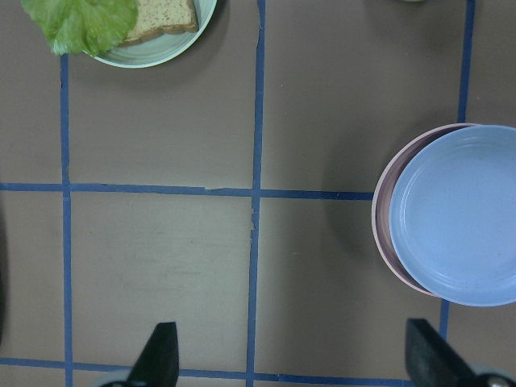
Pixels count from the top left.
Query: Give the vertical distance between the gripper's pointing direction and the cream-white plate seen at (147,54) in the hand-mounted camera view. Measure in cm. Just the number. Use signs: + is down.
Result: -19.2
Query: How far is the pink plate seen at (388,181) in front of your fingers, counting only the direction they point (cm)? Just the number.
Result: 29.1
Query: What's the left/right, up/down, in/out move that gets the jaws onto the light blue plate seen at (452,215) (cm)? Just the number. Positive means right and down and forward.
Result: (21.5, 0.0, 29.0)
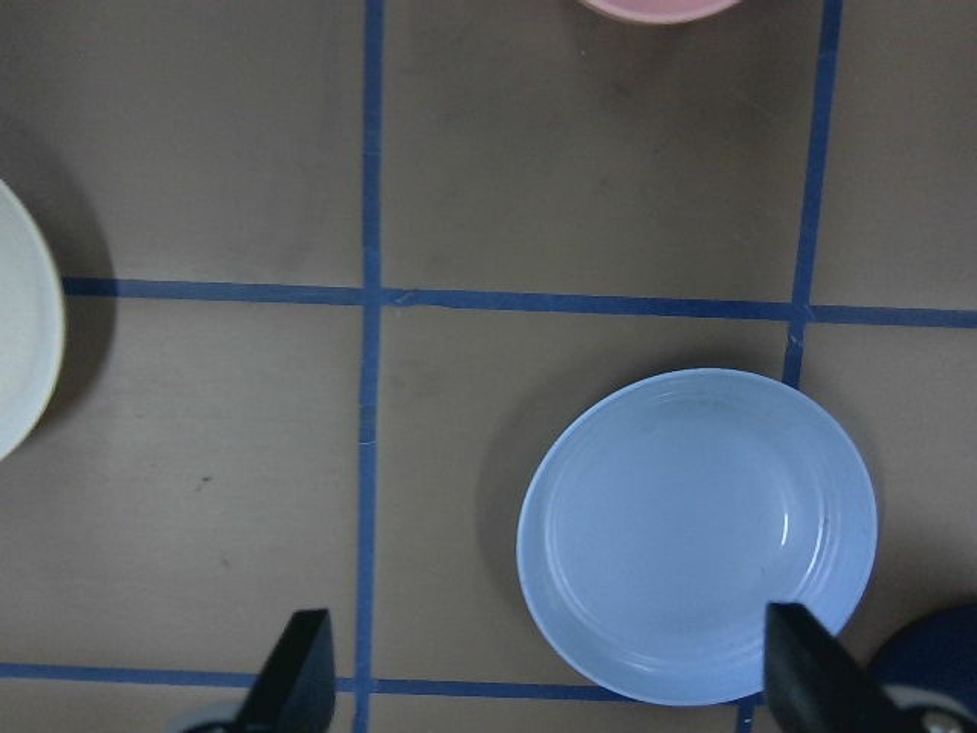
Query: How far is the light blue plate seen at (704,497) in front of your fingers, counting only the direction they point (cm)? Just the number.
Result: 25.0
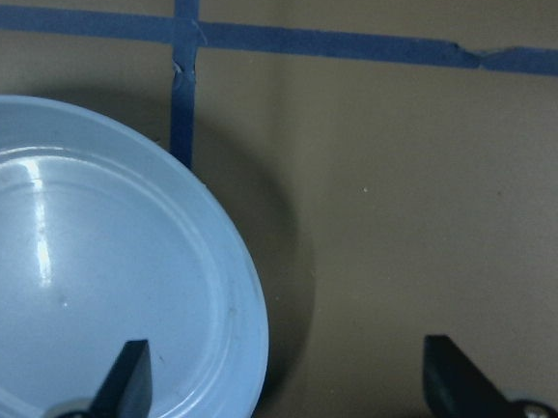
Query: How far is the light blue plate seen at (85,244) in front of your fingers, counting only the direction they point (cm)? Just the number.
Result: 5.0
